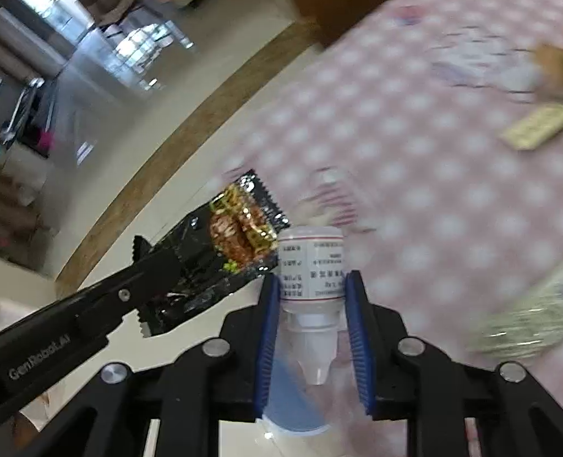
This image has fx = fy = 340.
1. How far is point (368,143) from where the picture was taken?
around 201 millimetres
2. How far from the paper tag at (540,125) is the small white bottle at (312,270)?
around 158 millimetres
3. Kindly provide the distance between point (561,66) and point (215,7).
around 2466 millimetres
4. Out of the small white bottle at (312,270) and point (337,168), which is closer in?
the small white bottle at (312,270)
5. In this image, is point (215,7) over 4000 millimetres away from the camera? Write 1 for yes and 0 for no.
0
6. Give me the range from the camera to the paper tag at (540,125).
around 146 millimetres
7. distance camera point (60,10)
around 3857 millimetres
